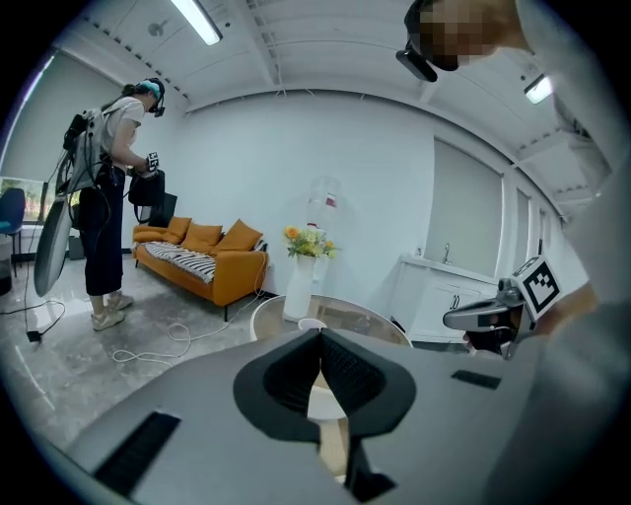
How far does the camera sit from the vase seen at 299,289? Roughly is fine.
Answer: 53cm
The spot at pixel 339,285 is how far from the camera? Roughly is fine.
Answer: 151cm
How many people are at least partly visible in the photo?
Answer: Two people are at least partly visible.
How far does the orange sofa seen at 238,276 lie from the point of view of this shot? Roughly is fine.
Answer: 109cm
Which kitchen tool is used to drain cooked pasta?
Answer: A colander
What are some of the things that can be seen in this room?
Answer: Sofa, cushions, flowers, round table, cabinet, people
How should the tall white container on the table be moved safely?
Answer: Grip it firmly around its body and keep it upright so it doesn't tip over.
